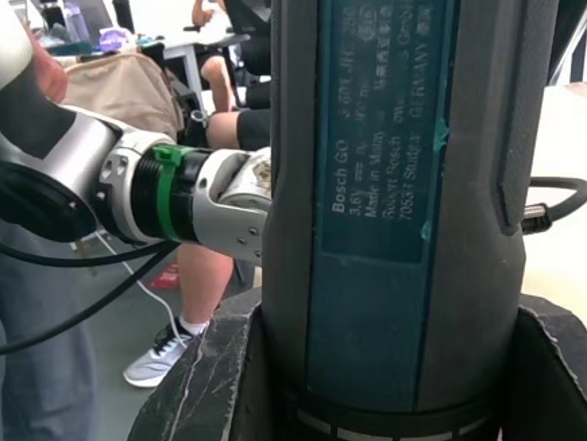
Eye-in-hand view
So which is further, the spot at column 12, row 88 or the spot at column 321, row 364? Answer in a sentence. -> Of the spot at column 12, row 88 and the spot at column 321, row 364, the one with the larger depth is the spot at column 12, row 88.
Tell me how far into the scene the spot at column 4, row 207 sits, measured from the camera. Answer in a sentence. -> Looking through the camera, the spot at column 4, row 207 is about 12in away.
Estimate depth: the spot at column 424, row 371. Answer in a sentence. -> The z-distance from the camera to the spot at column 424, row 371 is 3in.
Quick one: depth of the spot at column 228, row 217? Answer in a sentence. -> Looking through the camera, the spot at column 228, row 217 is about 11in away.
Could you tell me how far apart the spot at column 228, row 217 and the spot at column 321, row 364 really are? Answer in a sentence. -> The vector from the spot at column 228, row 217 to the spot at column 321, row 364 has a length of 8in.
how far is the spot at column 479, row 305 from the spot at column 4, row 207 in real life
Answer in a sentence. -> From the spot at column 4, row 207 to the spot at column 479, row 305 it is 12in.
